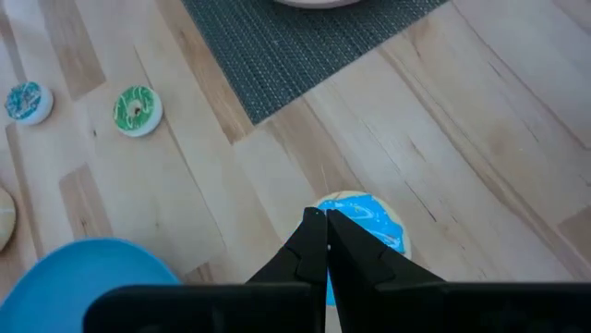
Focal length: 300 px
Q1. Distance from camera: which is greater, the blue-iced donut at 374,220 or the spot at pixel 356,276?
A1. blue-iced donut at 374,220

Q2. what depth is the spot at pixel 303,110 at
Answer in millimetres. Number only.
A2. 265

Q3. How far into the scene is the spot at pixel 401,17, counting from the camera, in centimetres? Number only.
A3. 26.5

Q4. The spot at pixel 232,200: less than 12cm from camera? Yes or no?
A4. no

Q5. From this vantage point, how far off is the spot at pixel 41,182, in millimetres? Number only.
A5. 309

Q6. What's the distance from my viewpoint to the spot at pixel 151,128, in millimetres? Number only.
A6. 286

